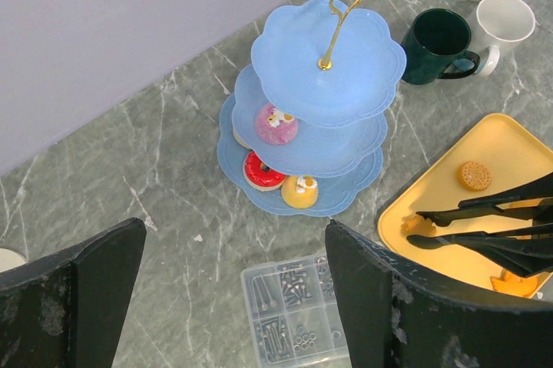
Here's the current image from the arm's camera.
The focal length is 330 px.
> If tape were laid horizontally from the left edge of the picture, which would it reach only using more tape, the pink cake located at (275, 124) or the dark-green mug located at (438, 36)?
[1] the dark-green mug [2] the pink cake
1
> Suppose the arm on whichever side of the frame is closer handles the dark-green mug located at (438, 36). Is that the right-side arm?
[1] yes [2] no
1
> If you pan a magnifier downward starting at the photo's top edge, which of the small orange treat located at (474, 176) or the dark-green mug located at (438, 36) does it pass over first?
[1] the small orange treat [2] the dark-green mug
2
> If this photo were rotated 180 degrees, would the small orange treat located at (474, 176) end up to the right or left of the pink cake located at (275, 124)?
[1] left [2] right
1
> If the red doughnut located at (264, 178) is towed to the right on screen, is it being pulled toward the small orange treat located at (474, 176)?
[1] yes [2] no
1
